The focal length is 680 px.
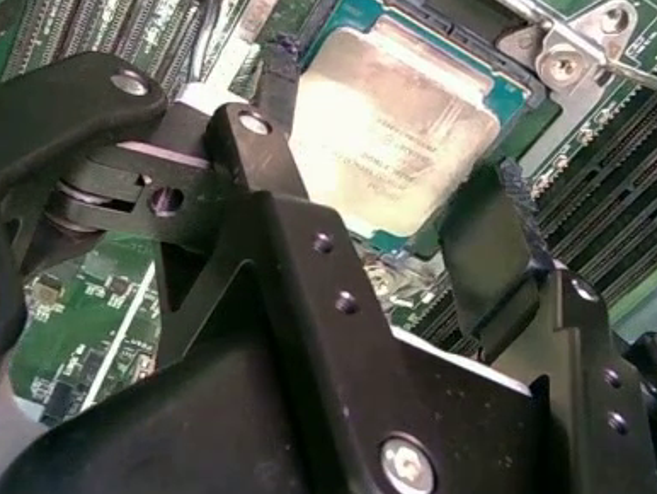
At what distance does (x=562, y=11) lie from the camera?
13.3 cm

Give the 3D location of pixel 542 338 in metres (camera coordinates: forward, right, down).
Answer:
(0.107, 0.033, 0.014)

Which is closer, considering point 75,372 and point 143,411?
point 143,411

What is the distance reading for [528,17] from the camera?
12.8 cm

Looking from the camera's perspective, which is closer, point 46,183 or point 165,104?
point 46,183

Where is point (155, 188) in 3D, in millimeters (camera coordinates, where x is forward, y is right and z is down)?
(101, -26, -9)

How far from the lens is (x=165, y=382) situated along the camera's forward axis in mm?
68

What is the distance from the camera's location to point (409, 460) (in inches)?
2.54

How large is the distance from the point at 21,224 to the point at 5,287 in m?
0.02

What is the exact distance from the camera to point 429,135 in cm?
14.4

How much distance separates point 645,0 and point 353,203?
75mm

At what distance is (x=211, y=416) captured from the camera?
0.07 m

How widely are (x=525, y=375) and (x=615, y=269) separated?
0.271ft

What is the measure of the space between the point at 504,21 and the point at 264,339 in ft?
0.30

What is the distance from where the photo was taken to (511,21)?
5.30 inches

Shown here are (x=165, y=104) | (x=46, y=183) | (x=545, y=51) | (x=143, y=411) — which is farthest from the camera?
(x=545, y=51)

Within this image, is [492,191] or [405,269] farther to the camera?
[405,269]

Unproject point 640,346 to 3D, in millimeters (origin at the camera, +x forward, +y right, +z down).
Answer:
(115, 53, 17)

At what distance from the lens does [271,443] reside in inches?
2.64

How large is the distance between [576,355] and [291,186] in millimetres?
47

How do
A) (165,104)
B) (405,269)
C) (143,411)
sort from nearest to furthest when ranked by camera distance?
(143,411)
(165,104)
(405,269)

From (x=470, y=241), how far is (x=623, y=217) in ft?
0.15

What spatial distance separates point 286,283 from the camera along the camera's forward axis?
0.256ft
